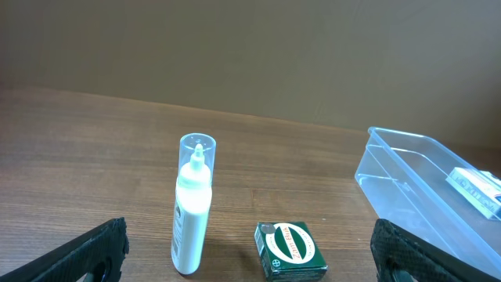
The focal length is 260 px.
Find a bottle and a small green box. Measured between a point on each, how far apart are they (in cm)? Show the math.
Bottle: at (197, 147), depth ≈ 19.7 cm
Small green box: at (293, 262), depth ≈ 26.0 cm
Gap across the image ≈ 14.6 cm
Depth gap = 26.0 − 19.7 = 6.3 cm
Total distance = √(gap across the image² + depth gap²) = √(14.6² + 6.3²) = 15.9 cm
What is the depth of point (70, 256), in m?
0.07
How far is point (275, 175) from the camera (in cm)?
43.5
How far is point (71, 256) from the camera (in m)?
0.07
